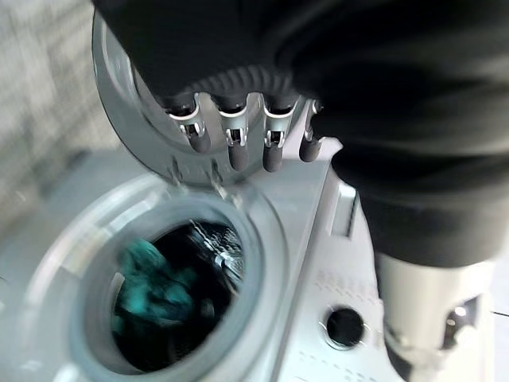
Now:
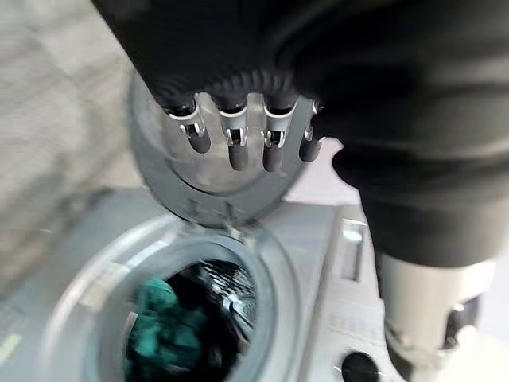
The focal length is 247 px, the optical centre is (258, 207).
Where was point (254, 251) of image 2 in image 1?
[243, 210]
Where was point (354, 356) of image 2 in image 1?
[341, 311]
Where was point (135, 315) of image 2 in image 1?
[122, 276]
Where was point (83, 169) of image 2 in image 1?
[53, 127]
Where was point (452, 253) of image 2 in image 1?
on the gripper
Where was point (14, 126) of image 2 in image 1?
out of view
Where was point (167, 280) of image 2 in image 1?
[154, 242]
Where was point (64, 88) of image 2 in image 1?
[21, 33]
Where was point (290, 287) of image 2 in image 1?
[279, 245]
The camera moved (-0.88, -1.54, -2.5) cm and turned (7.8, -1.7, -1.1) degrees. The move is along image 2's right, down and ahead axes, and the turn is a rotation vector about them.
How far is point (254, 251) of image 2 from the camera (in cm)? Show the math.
Match in image 1: (243, 210)
Lens distortion: small
With the camera's turn undone = (243, 210) rotated by (-7.8, 1.7, 1.1) degrees = (250, 244)
Parallax in y = 244 - 251 = -7 px, too small to triangulate
Depth by eye: about 44.3 cm
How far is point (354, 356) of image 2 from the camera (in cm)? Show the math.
Match in image 1: (341, 311)
Lens distortion: small
With the camera's turn undone = (341, 311) rotated by (-7.8, 1.7, 1.1) degrees = (353, 357)
Parallax in x = 353 - 354 = -1 px, too small to triangulate
Depth by eye: about 30.3 cm
